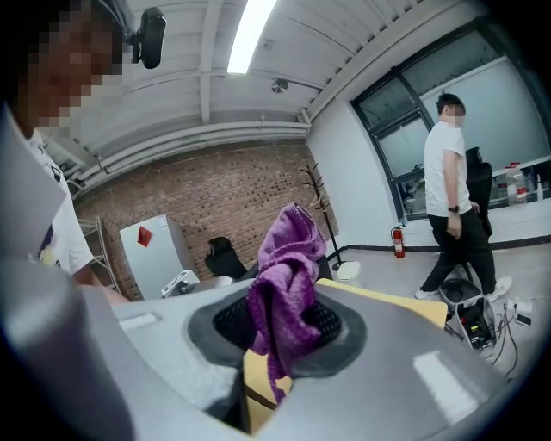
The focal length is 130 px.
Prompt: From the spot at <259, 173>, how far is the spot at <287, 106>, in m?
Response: 1.35

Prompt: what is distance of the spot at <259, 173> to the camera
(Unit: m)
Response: 2.06

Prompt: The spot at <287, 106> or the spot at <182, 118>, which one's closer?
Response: spot at <182, 118>

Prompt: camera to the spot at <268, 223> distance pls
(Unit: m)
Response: 2.03

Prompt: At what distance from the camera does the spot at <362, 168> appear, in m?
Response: 1.77

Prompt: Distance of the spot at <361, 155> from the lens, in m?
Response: 1.72

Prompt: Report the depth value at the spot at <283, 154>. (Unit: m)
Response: 2.29

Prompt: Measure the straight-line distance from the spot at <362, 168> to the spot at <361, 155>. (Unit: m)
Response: 0.21

